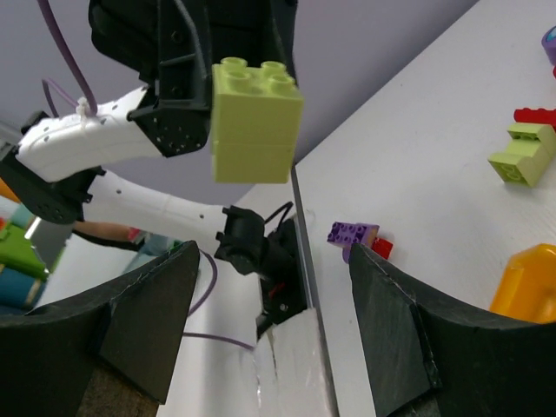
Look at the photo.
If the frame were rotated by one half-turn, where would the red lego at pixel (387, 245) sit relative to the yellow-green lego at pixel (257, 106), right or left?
Left.
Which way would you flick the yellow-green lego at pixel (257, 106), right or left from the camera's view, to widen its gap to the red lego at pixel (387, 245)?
Left.
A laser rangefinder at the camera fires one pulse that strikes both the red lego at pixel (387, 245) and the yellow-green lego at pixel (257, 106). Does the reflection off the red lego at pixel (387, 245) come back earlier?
No.
